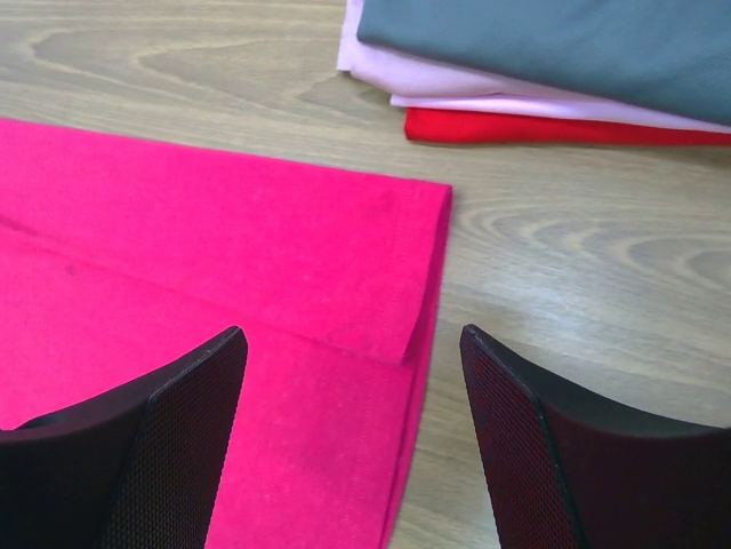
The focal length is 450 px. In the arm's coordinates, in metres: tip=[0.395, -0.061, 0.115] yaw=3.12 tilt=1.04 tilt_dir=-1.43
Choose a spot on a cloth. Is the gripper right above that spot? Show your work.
Cloth: at (141, 246)
Where the gripper would land: (404, 338)
Gap right in the image ≈ -0.176 m
Gap up in the image ≈ 0.063 m
Image right, in the arm's axes = (cos(yaw), sin(yaw)) = (cos(3.12), sin(3.12)) = (-1.000, 0.022)
Image up, in the arm's axes = (-sin(yaw), cos(yaw)) = (-0.022, -1.000)
Move = gap right * image right + gap up * image up = -0.176 * (-1.000, 0.022) + 0.063 * (-0.022, -1.000) = (0.175, -0.067) m
Goal = tip + move = (0.395, -0.061) + (0.175, -0.067) = (0.570, -0.128) m
Distance to move = sqrt(0.175^2 + (-0.067)^2) = 0.187 m
Lined up (within 0.02 m)? 0.187 >= 0.02, so no
